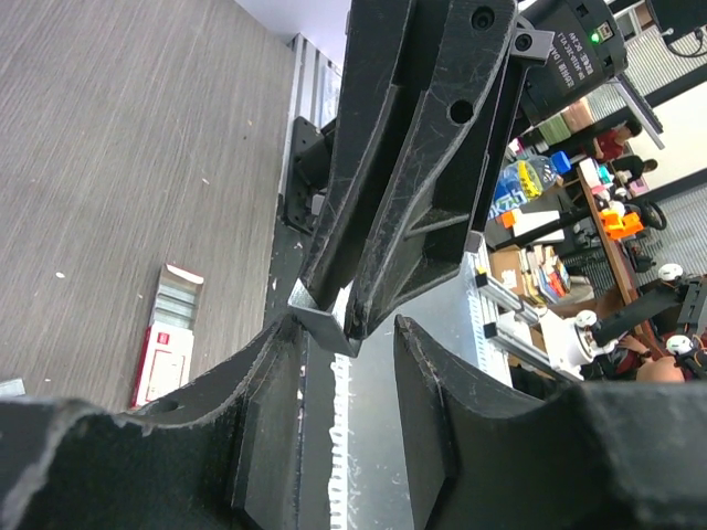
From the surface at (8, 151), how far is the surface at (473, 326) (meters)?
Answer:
roughly 0.724 meters
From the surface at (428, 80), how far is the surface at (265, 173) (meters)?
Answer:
roughly 0.426 meters
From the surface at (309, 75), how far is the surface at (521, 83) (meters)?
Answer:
roughly 0.627 meters
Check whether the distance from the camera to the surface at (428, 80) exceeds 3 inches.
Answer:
yes
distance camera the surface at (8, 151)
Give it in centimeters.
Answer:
roughly 33.8 centimeters
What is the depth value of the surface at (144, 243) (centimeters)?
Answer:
roughly 39.4 centimeters
